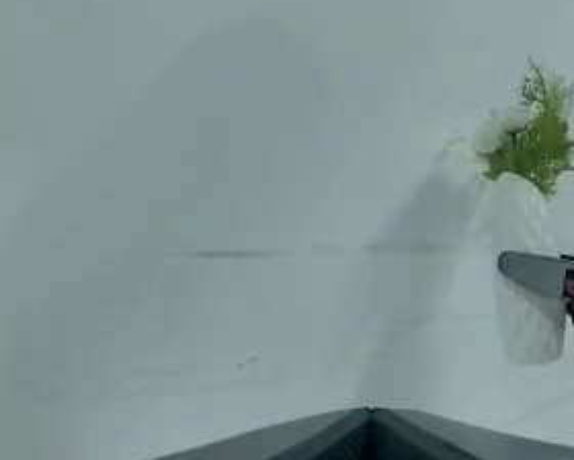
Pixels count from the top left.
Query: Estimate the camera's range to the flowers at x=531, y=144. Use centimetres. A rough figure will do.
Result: 25 centimetres
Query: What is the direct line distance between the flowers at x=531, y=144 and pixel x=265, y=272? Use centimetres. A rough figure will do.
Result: 35 centimetres
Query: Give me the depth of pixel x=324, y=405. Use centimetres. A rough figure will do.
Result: 39 centimetres
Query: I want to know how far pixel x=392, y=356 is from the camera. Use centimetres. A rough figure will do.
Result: 40 centimetres
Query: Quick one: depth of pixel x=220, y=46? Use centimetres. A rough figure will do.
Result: 46 centimetres
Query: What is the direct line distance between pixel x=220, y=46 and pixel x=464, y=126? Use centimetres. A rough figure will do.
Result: 42 centimetres
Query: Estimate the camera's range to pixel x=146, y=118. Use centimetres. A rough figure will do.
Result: 43 centimetres
